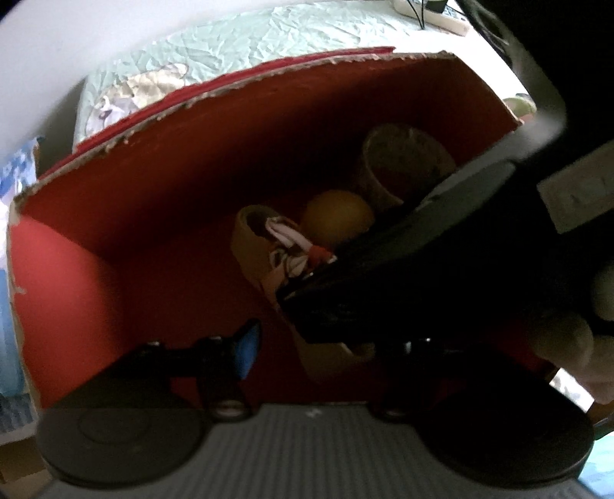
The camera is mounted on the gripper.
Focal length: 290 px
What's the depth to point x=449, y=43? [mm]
387

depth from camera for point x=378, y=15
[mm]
393

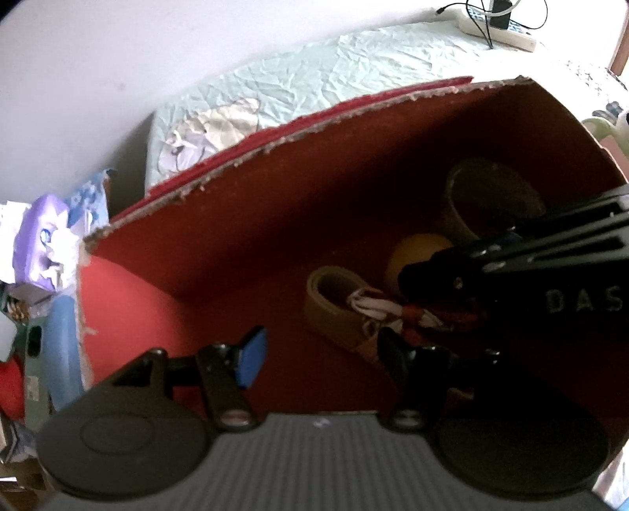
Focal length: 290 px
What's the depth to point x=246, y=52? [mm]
393

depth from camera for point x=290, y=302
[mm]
233

